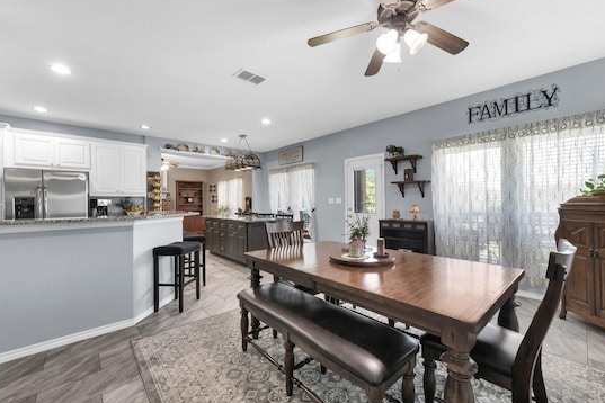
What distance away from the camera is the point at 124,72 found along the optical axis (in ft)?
10.2

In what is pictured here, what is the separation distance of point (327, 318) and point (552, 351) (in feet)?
6.53

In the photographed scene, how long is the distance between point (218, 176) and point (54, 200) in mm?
5503

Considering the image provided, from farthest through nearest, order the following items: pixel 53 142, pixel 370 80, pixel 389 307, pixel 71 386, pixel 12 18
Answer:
pixel 53 142, pixel 370 80, pixel 12 18, pixel 71 386, pixel 389 307

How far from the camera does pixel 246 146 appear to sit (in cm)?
698

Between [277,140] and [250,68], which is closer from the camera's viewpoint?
[250,68]

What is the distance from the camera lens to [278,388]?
1.75 m

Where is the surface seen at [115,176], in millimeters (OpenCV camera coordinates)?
(-3477, -468, 5198)

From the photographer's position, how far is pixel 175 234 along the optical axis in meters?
3.56

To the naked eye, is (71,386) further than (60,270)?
No

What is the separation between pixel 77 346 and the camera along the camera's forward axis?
238 centimetres

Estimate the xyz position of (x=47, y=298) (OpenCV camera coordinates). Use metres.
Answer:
(-2.14, 0.82, 2.35)

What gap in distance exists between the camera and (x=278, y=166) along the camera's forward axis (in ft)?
23.7

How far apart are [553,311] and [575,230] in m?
2.16

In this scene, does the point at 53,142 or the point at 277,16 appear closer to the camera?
the point at 277,16

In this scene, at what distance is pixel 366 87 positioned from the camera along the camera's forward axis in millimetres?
3478

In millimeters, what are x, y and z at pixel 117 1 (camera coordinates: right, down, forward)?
(-1338, -1456, 2050)

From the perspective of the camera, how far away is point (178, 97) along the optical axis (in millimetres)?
3800

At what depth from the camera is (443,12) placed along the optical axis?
6.81 feet

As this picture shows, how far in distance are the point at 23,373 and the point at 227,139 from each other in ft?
16.3

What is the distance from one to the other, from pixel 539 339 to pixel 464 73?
9.97 ft

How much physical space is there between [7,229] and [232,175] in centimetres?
688

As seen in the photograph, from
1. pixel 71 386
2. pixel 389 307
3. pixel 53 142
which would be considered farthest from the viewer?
pixel 53 142
